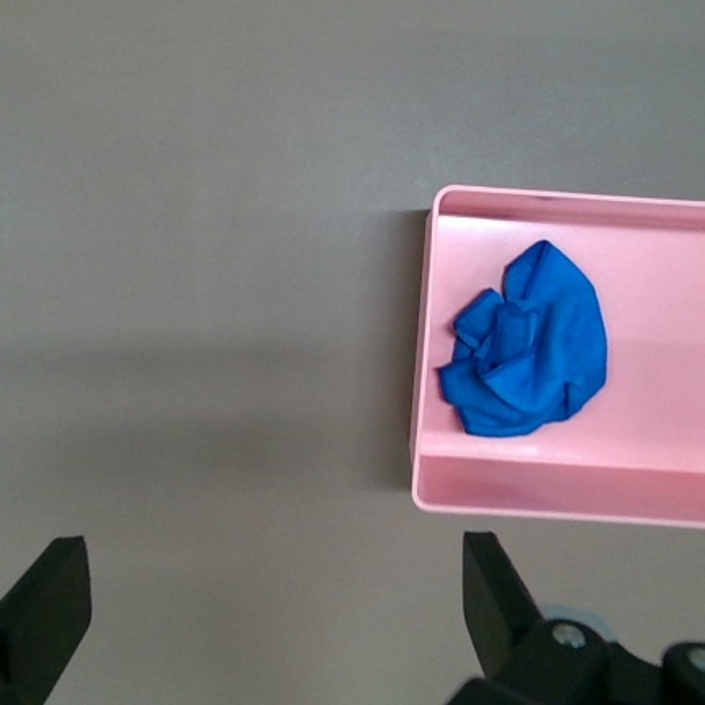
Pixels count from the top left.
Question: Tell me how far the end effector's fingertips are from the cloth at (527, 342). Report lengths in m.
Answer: My estimate: 0.409 meters.

